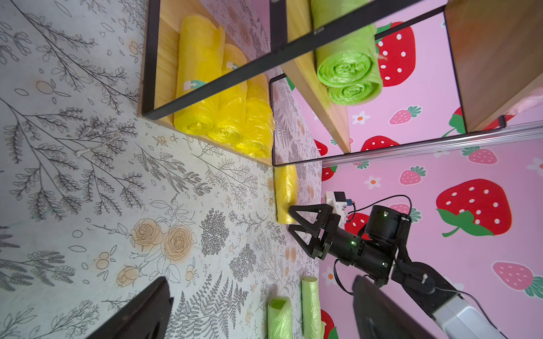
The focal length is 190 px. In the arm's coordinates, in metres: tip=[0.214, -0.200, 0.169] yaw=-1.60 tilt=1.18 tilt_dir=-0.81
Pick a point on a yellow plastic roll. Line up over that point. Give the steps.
Yellow plastic roll: at (200, 37)
Spot straight below the gripper: (115, 259)
Gap right in the image ≈ 0.026 m
Gap up in the image ≈ 0.230 m
Image right, in the arm's axes = (cos(yaw), sin(yaw)) = (cos(-1.60), sin(-1.60)) = (-0.029, -1.000)
Image up, in the arm's axes = (-sin(yaw), cos(yaw)) = (1.000, -0.029)
Move = gap right * image right + gap up * image up = 0.026 * (-0.029, -1.000) + 0.230 * (1.000, -0.029) = (0.229, -0.033) m
Goal = tip + move = (0.214, -0.200) + (0.229, -0.033) = (0.443, -0.233) m
Length of the move = sqrt(0.229^2 + (-0.033)^2) = 0.231 m
Already lined up (within 0.02 m)? 0.231 >= 0.02, so no
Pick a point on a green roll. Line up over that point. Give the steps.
Green roll: at (280, 305)
Spot straight below the gripper: (115, 259)
Gap right in the image ≈ 0.280 m
Gap up in the image ≈ -0.112 m
Image right, in the arm's axes = (cos(yaw), sin(yaw)) = (cos(-1.60), sin(-1.60)) = (-0.029, -1.000)
Image up, in the arm's axes = (-sin(yaw), cos(yaw)) = (1.000, -0.029)
Move = gap right * image right + gap up * image up = 0.280 * (-0.029, -1.000) + (-0.112) * (1.000, -0.029) = (-0.120, -0.277) m
Goal = tip + move = (0.214, -0.200) + (-0.120, -0.277) = (0.094, -0.477) m
Length of the move = sqrt((-0.120)^2 + (-0.277)^2) = 0.302 m
Already lined up (within 0.02 m)? 0.302 >= 0.02, so no
